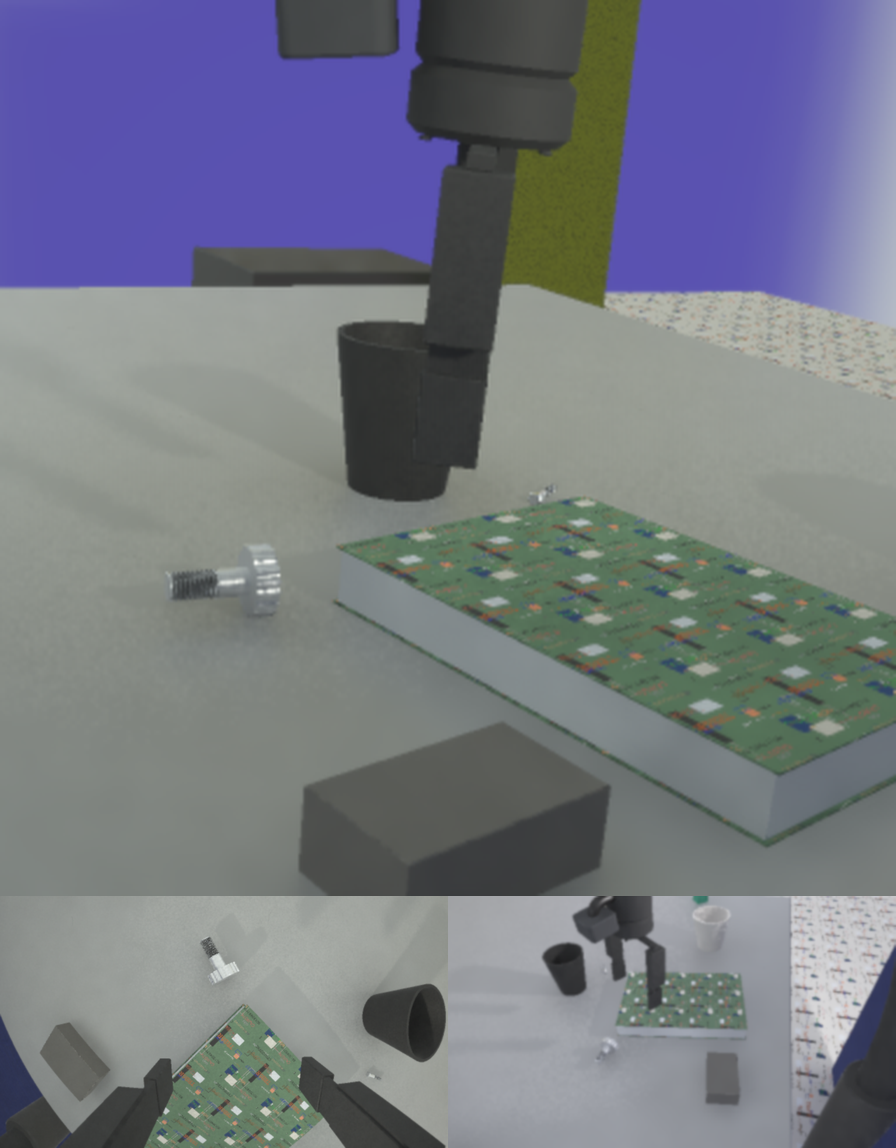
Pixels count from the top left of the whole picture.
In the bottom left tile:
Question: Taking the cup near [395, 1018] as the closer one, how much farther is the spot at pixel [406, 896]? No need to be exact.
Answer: Estimated 5 cm.

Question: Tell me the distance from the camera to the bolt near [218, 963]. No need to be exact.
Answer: The bolt near [218, 963] sits about 19 cm away.

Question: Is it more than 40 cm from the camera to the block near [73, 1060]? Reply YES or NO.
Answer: NO

